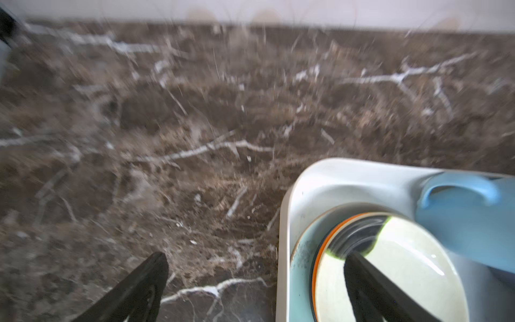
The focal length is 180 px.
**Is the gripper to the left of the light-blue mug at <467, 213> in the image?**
yes

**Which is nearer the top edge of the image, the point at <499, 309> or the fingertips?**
the fingertips

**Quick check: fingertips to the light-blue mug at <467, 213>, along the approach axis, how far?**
~8.2 centimetres

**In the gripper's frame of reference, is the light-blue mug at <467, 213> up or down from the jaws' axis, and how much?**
down 4.4 centimetres

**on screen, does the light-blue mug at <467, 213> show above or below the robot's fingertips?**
above

